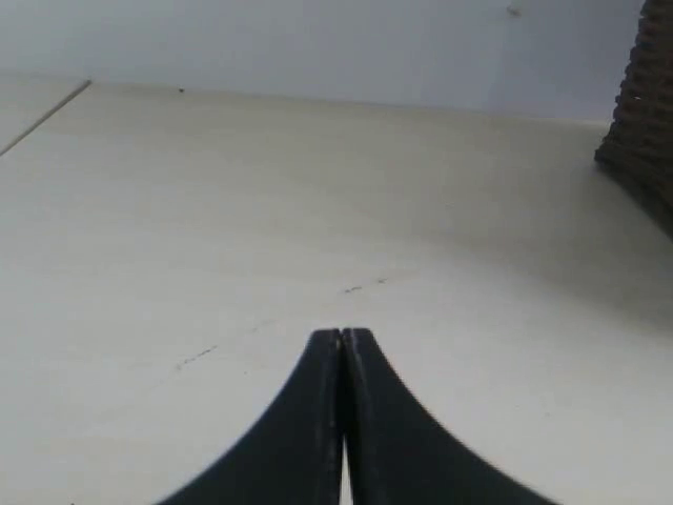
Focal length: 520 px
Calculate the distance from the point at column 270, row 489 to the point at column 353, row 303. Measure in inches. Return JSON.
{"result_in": 12.3}
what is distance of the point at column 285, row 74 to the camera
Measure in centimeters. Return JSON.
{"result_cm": 64.8}
